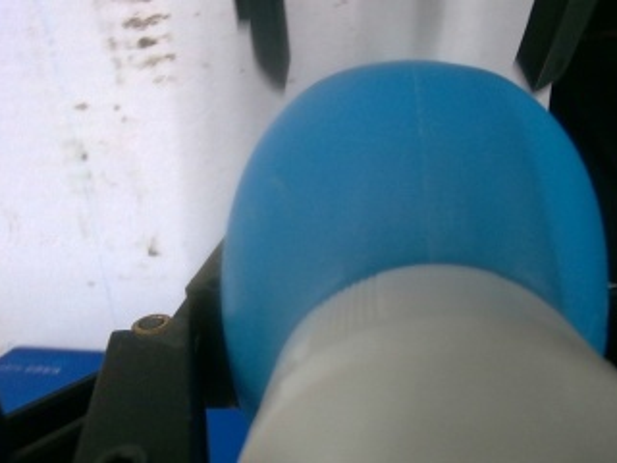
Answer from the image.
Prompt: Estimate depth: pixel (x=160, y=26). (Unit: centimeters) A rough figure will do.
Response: About 25 cm.

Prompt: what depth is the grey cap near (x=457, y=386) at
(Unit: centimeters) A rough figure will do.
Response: About 5 cm.

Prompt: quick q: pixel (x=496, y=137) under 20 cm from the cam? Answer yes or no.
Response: Yes.

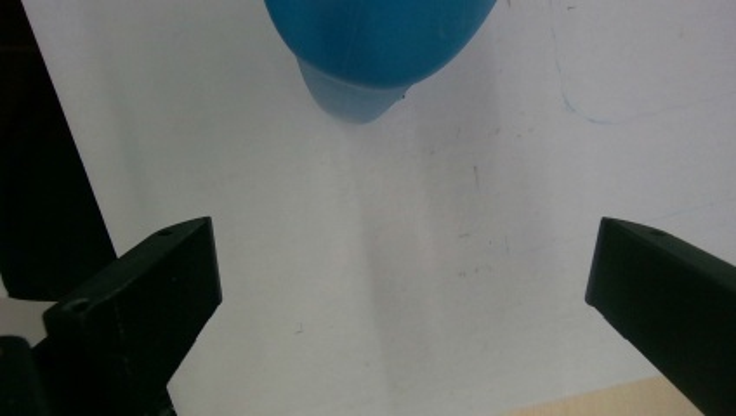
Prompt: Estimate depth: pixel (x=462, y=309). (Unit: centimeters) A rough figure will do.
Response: About 26 cm.

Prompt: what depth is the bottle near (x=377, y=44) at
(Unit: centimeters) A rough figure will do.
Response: About 7 cm.

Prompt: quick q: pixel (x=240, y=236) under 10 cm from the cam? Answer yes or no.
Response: No.

